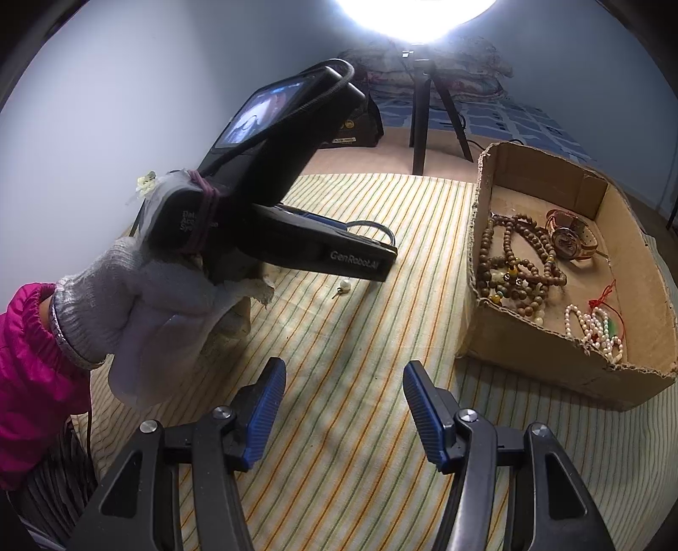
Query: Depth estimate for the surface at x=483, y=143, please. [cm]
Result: 38 cm
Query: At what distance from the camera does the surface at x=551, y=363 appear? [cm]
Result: 10 cm
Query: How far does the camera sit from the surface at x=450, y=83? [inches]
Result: 28 in
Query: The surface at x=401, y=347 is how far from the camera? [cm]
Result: 17 cm
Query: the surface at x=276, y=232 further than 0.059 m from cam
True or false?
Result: True
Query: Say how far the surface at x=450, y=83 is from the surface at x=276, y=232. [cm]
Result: 114 cm
